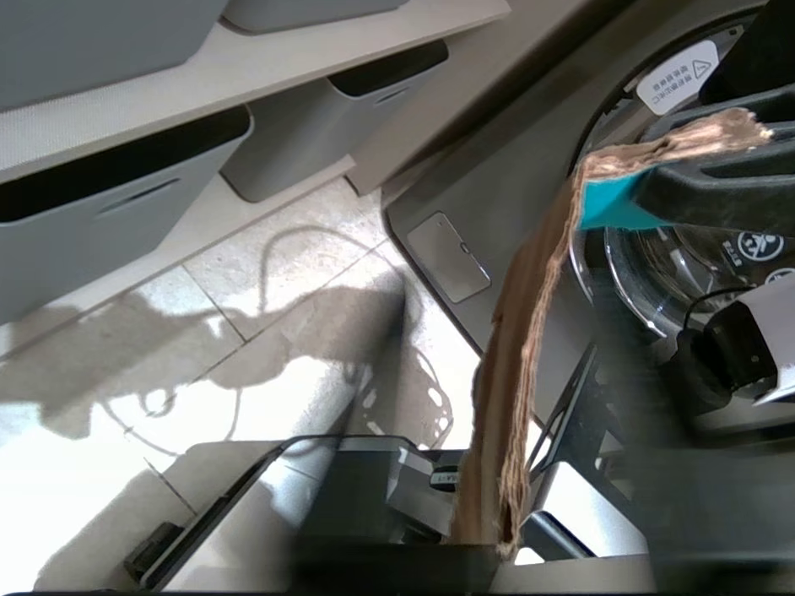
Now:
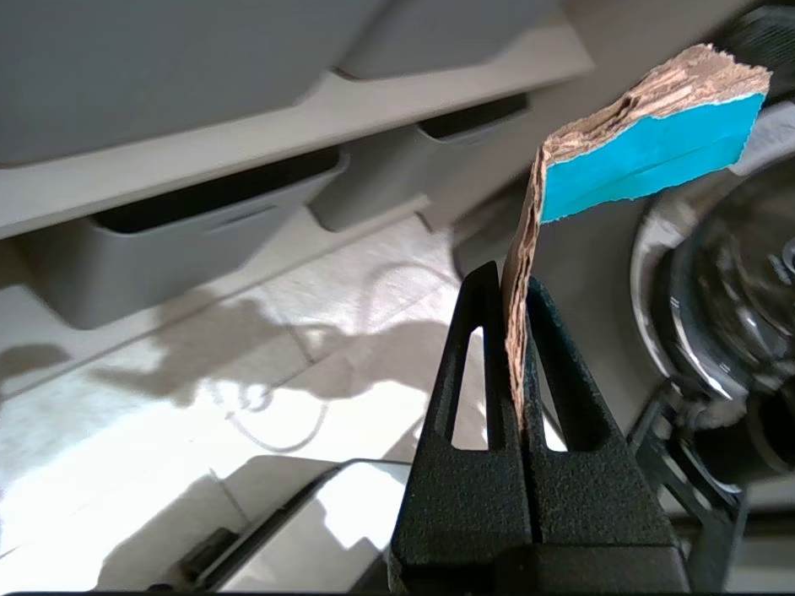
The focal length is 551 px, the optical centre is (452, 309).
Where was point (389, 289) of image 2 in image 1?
[321, 258]
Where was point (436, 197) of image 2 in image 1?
[361, 158]
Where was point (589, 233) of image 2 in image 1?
[519, 184]
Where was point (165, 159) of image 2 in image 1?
[31, 133]
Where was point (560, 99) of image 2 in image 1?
[479, 45]
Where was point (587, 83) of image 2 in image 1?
[505, 28]
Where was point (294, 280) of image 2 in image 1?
[217, 257]
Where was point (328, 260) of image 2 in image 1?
[251, 233]
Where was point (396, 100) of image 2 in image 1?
[299, 54]
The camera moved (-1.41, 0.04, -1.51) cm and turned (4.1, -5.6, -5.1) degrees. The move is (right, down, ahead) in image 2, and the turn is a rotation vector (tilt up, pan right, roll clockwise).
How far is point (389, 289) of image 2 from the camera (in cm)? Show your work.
Match in image 1: (321, 258)
Lens distortion: small
With the camera's turn undone = (321, 258) rotated by (-4.1, 5.6, 5.1) degrees = (380, 289)
Parallax in x = 380 − 389 = -9 px, too small to triangulate
Depth ≈ 101.3 cm
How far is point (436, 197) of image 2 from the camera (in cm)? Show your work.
Match in image 1: (361, 158)
Lens distortion: small
With the camera's turn undone = (361, 158) rotated by (-4.1, 5.6, 5.1) degrees = (428, 196)
Parallax in x = 428 − 436 = -8 px, too small to triangulate
Depth ≈ 103.1 cm
